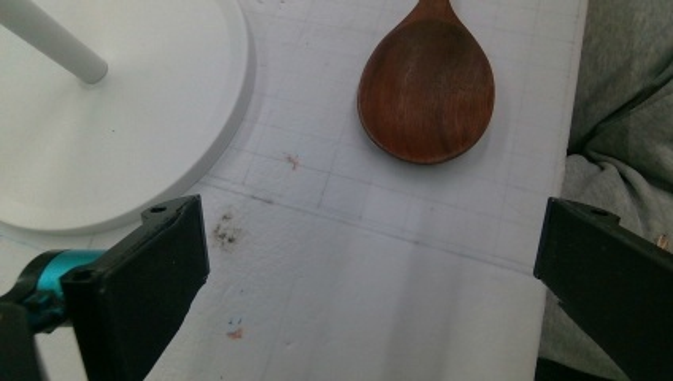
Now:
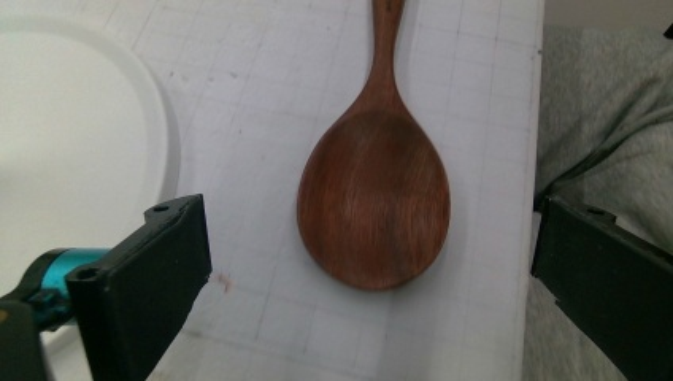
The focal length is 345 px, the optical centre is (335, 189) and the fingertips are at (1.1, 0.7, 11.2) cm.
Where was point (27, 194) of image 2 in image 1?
[136, 89]
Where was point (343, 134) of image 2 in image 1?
[400, 39]
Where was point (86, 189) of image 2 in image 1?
[180, 88]
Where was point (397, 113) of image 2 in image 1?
[449, 21]
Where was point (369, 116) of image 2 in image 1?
[423, 24]
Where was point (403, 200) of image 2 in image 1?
[451, 96]
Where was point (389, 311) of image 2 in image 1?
[436, 189]
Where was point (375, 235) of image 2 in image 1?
[425, 124]
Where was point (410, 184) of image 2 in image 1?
[458, 83]
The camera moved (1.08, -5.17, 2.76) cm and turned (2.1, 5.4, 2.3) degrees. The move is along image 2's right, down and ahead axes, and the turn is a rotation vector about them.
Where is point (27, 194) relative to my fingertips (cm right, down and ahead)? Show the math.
Match in image 1: (136, 89)
Lens distortion: small
Corrected for the turn = (136, 89) rotated by (-2.1, -5.4, -2.3) degrees = (88, 106)
Disparity in y = 106 - 194 = -88 px
Pixels from centre = 106 - 189 = -83 px
Depth = (focal length * move down - pixels from centre * move ahead) / disparity = (345 * (-5.17) - (-83) * 2.76) / (-88) = (-1783.65 - (-229.08)) / (-88) = -1554.57 / (-88) = 17.7 cm
Right of the camera ~ -16.0 cm
Down from the camera ~ 0.3 cm
From the fingertips = (right, down, depth) - fingertips = (-16.0, 0.3, 17.7) - (1.1, 0.7, 11.2) = (-17.1, -0.4, 6.5) cm
Between the fingers? no
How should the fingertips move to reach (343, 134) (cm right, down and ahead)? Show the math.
Match in image 1: (400, 39)
Lens distortion: small
Corrected for the turn = (400, 39) rotated by (-2.1, -5.4, -2.3) degrees = (360, 54)
Disparity in y = 54 - 134 = -80 px
Pixels from centre = 54 - 189 = -135 px
Depth = (focal length * move down - pixels from centre * move ahead) / disparity = (345 * (-5.17) - (-135) * 2.76) / (-80) = (-1783.65 - (-372.6)) / (-80) = -1411.05 / (-80) = 17.6 cm
Right of the camera = (x - centre x) * depth / focal length = (343 - 335) * 17.6 / 345 = 0.4 cm
Down from the camera = (y - centre y) * depth / focal length = (134 - 189) * 17.6 / 345 = -2.8 cm
From the fingertips = (right, down, depth) - fingertips = (0.4, -2.8, 17.6) - (1.1, 0.7, 11.2) = (-0.7, -3.5, 6.4) cm
Between the fingers? no
